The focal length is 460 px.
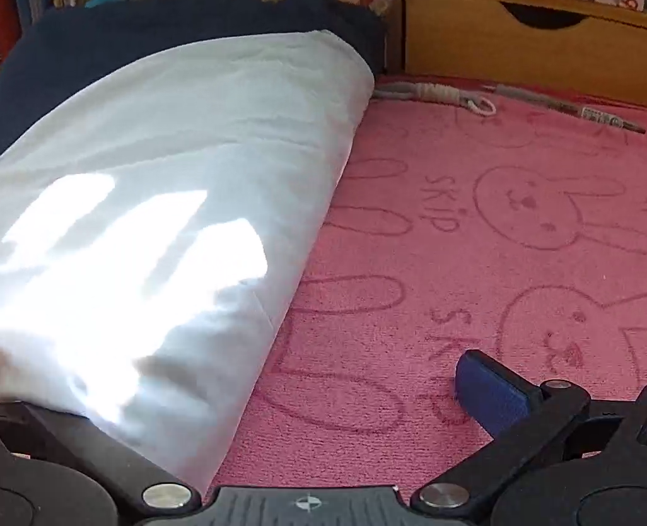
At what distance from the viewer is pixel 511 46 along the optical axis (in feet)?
1.26

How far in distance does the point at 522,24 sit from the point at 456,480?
43.2 cm

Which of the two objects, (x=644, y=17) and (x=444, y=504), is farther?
(x=644, y=17)

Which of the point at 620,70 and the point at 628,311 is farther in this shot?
the point at 620,70

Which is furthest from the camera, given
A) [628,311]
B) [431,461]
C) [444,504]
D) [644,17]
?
[644,17]

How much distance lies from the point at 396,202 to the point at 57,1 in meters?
0.43

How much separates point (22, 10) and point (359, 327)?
0.50 m

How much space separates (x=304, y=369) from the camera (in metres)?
0.18

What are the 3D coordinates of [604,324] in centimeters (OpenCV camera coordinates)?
(12.8, 2.9, 18.7)

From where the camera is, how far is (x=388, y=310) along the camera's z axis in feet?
0.66

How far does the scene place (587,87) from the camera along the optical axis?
38.8 cm

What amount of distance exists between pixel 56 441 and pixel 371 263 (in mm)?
176

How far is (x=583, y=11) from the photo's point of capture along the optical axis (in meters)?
0.35

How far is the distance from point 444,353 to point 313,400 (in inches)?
2.18

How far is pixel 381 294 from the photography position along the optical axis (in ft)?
0.69

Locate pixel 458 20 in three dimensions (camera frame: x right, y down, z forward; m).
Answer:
(0.126, -0.222, 0.383)

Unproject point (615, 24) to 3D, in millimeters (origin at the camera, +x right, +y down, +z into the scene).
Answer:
(281, -223, 345)

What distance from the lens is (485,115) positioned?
35.5 cm

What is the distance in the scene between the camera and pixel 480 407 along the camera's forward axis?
0.12 m

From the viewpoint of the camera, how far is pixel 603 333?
7.18 inches

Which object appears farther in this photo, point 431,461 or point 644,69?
point 644,69

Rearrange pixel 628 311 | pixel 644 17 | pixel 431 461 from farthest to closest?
pixel 644 17 > pixel 628 311 > pixel 431 461

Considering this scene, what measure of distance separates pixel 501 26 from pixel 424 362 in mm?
348
